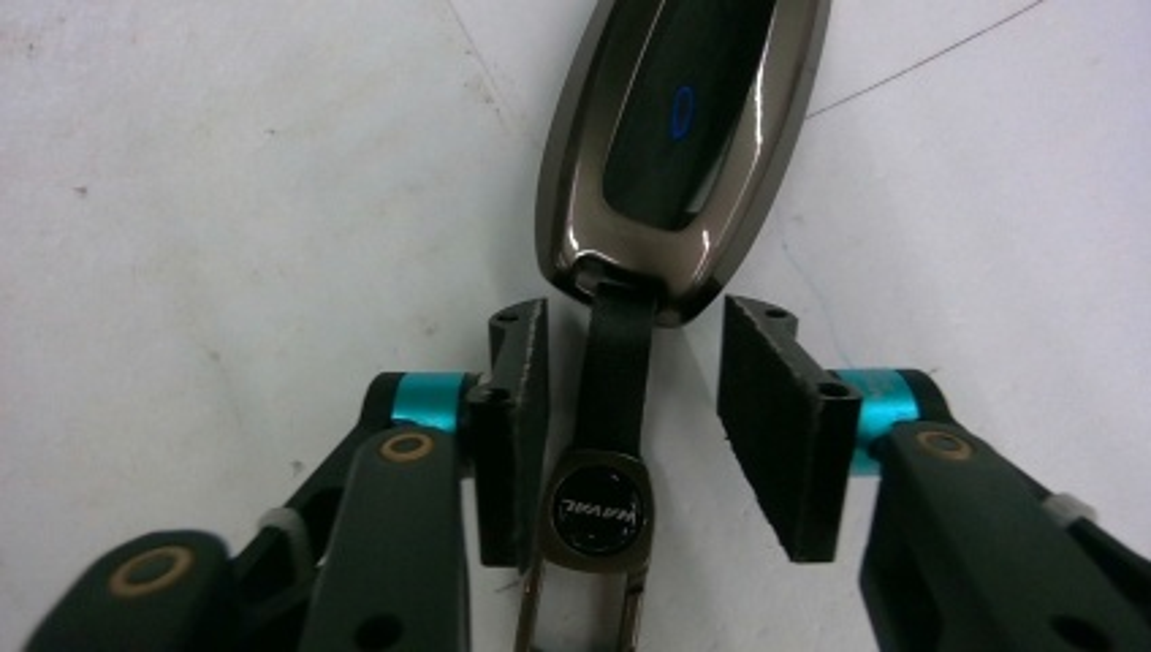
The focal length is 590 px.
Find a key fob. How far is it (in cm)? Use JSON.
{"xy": [685, 96], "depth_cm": 10.1}
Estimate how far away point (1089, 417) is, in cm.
11.0
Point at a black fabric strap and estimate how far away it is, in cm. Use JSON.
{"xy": [612, 381], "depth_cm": 9.5}
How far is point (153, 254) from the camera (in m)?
0.112
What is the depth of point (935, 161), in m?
0.114
